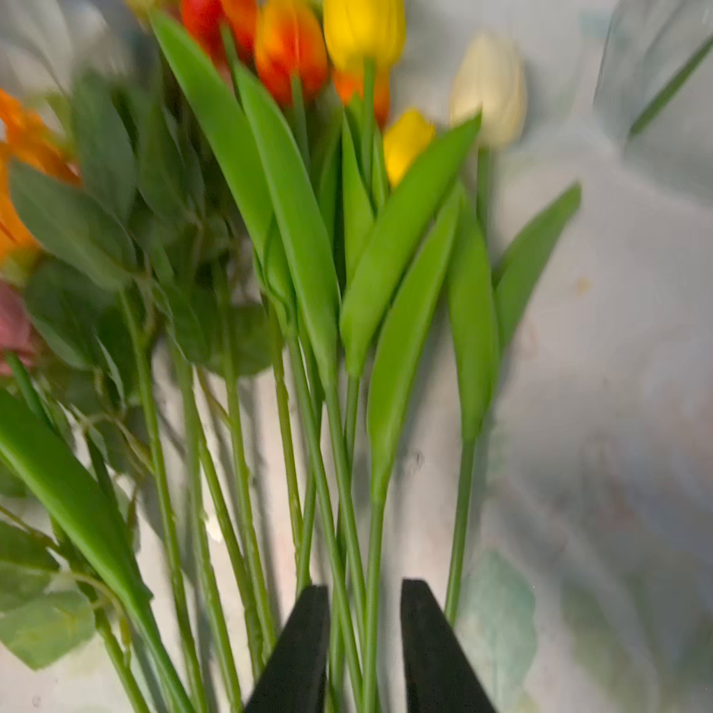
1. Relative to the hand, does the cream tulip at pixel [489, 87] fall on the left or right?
Right
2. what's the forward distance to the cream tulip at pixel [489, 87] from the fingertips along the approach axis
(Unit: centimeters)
14.9 centimeters
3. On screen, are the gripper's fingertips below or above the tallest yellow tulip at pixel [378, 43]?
Below
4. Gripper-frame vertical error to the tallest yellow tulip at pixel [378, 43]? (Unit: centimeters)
Up 12.8 centimeters
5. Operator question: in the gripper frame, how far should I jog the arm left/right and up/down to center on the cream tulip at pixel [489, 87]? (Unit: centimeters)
Right 5.8 centimeters, up 11.3 centimeters
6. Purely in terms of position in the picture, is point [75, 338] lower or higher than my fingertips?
Higher
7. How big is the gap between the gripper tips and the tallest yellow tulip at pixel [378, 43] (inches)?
7.7 inches
